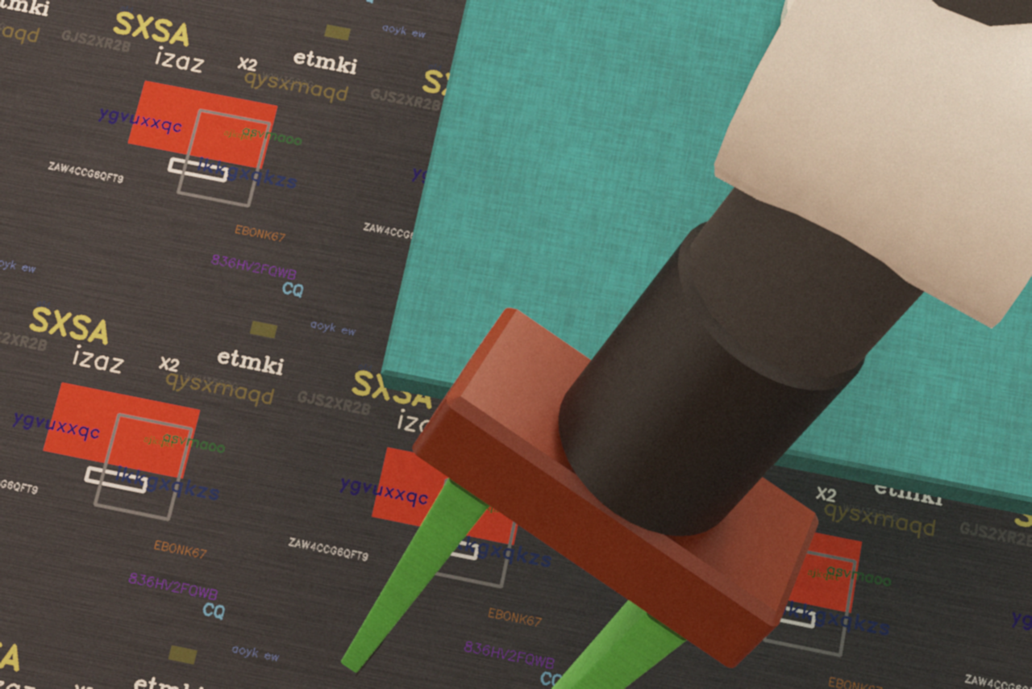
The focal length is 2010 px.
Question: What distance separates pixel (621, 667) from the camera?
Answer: approximately 63.9 centimetres

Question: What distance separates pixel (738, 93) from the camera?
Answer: approximately 99.3 centimetres

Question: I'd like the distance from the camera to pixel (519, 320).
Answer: approximately 61.9 centimetres

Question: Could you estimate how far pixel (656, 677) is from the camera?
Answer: approximately 179.3 centimetres

